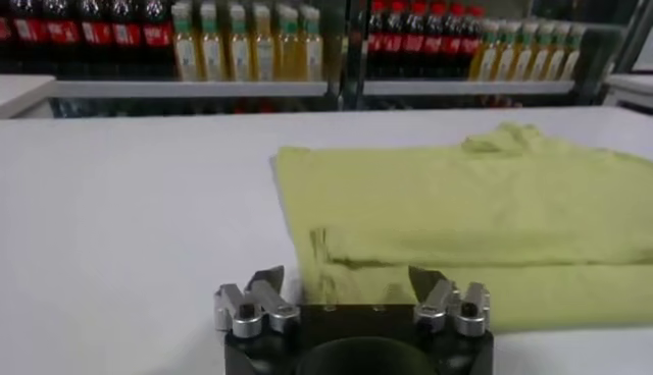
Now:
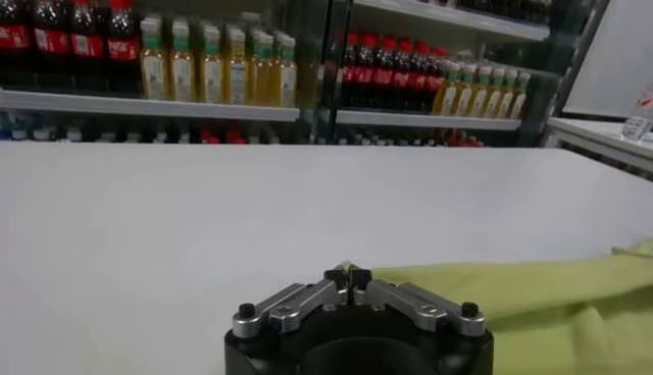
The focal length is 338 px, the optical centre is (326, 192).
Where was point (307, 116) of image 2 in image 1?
[334, 90]
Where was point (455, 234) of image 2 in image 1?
[457, 193]
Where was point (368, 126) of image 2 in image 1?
[399, 97]
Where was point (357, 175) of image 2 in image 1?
[365, 140]
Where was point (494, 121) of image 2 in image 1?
[541, 84]
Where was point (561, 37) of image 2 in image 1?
out of view
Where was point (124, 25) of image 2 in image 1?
[157, 12]
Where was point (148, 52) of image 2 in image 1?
[180, 36]
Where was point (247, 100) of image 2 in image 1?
[275, 77]
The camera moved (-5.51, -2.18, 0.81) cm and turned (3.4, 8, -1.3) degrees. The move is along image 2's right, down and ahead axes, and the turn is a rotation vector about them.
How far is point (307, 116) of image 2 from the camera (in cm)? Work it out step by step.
Same point in image 1: (334, 90)
Lens distortion: small
Without the rotation = (334, 90) rotated by (-3.4, -8, 1.3) degrees = (289, 111)
Disparity in x = 289 - 307 = -18 px
Pixels from centre = 289 - 326 = -37 px
Depth = (focal length * move right - pixels from centre * move ahead) / disparity = (338 * (-5.51) - (-37) * 0.81) / (-18) = (-1862.38 - (-29.97)) / (-18) = -1832.41 / (-18) = 101.8 cm
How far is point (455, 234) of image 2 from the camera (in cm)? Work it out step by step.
Same point in image 1: (457, 193)
Lens distortion: small
Without the rotation = (457, 193) rotated by (-3.4, -8, 1.3) degrees = (405, 215)
Disparity in x = 405 - 455 = -50 px
Pixels from centre = 405 - 326 = 79 px
Depth = (focal length * move right - pixels from centre * move ahead) / disparity = (338 * (-5.51) - 79 * 0.81) / (-50) = (-1862.38 - 63.99) / (-50) = -1926.37 / (-50) = 38.5 cm
